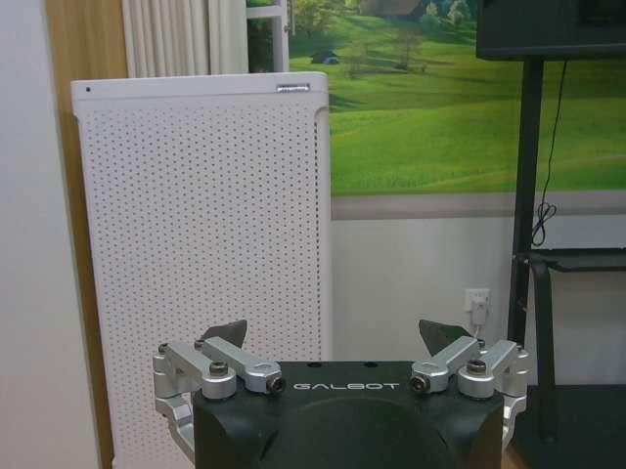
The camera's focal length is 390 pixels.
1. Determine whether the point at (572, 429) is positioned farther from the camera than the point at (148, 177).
Yes.
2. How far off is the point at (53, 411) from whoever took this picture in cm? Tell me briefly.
Around 97.8 cm.
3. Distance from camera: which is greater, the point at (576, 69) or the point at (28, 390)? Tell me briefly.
The point at (576, 69) sits farther back.
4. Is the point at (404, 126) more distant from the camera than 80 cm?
Yes.
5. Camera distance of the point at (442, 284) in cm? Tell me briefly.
That's 136.5 cm.
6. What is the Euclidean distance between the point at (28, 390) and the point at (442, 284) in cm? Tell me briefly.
I get 126.1 cm.
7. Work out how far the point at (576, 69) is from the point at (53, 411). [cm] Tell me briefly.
Straight line: 181.7 cm.
